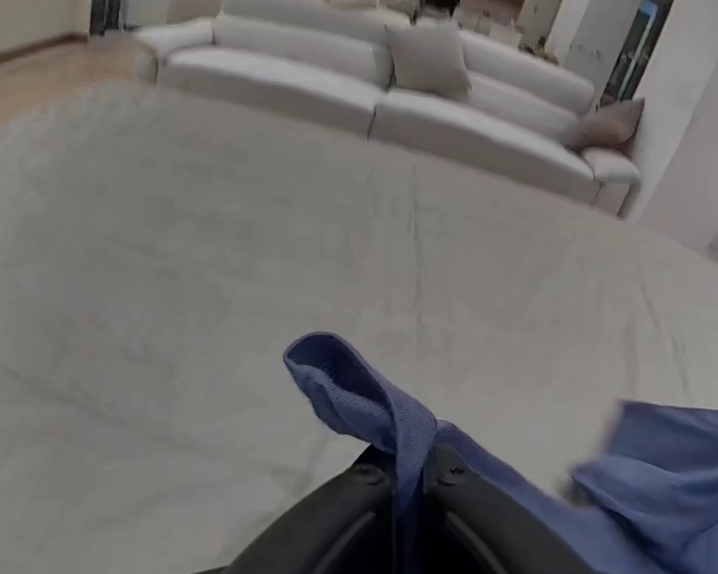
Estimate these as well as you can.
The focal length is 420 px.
In terms of distance from the camera, does point column 307, row 452 exceed point column 140, row 321? (yes/no)
Answer: No
Need to know if point column 652, row 227 is further from the camera than point column 605, row 290. (yes/no)
Answer: Yes
Please report the distance between the lens and point column 567, row 431. Measure in m.
Answer: Approximately 0.390 metres.
What distance is point column 585, row 160 from the camera at? Measure in m.
Answer: About 1.852 metres.
Camera distance of point column 570, row 123? Measure in m.
Answer: It's 2.039 metres away.
Point column 605, row 290 and point column 652, row 227: distance? Measure in m.
Answer: Roughly 1.487 metres in a straight line.
